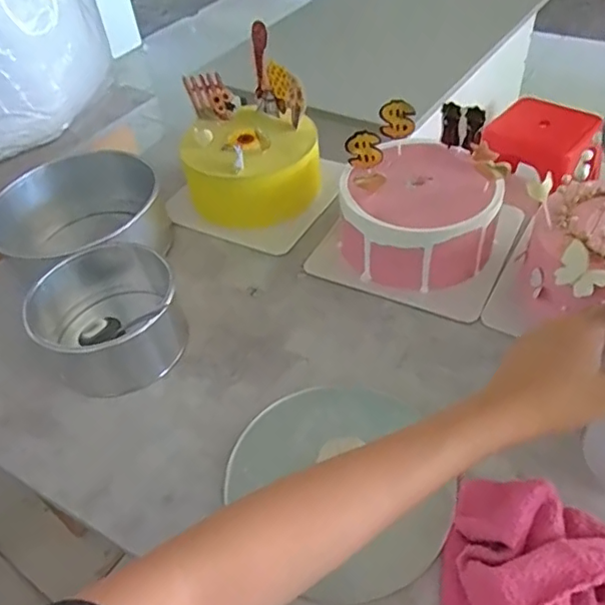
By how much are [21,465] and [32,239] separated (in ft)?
1.112

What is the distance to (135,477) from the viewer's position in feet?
1.646

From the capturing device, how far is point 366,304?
0.619 m

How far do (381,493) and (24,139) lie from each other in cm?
84.1

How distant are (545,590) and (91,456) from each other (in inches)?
15.22

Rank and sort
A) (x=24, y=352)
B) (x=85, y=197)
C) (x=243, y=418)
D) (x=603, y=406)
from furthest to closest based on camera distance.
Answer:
(x=85, y=197) > (x=24, y=352) > (x=243, y=418) > (x=603, y=406)

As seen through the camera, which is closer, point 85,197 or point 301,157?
point 301,157

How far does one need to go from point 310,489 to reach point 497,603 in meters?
0.178

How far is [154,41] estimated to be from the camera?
2.616 m

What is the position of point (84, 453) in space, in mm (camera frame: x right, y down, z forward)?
(-202, 140, 523)

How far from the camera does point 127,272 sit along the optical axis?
633 millimetres

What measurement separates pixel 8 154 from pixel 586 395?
89.0 cm

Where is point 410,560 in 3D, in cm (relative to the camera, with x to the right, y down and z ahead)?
(8.3, 19.8, 43.5)

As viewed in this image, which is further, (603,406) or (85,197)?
(85,197)

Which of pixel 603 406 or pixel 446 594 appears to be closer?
pixel 603 406

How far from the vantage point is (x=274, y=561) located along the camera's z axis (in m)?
0.292

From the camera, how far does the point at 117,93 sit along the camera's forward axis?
1.097 meters

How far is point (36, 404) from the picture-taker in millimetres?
565

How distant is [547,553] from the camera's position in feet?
1.272

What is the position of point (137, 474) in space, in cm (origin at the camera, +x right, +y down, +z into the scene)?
(-14.7, 15.3, 50.3)

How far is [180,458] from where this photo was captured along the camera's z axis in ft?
1.682

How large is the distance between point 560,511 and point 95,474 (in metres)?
0.386

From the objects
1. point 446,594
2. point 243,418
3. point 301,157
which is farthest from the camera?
point 301,157
